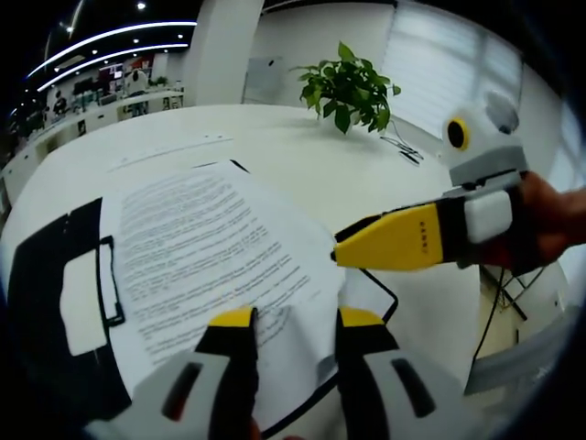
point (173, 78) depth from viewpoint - 154.1 inches
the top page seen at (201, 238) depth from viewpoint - 6.2 inches
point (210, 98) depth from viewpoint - 82.8 inches
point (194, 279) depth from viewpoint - 5.0 inches
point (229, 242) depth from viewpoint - 6.4 inches
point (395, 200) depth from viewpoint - 13.1 inches
